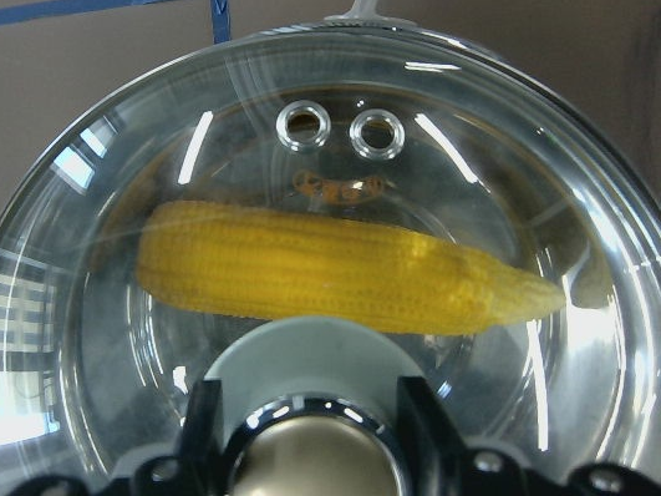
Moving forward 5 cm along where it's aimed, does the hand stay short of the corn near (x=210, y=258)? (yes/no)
Yes

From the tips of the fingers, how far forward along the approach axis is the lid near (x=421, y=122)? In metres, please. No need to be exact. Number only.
0.07

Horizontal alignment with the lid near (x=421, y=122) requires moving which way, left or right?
right

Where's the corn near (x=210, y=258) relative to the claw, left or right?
left

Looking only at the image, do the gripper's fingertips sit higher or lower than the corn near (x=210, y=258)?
Lower

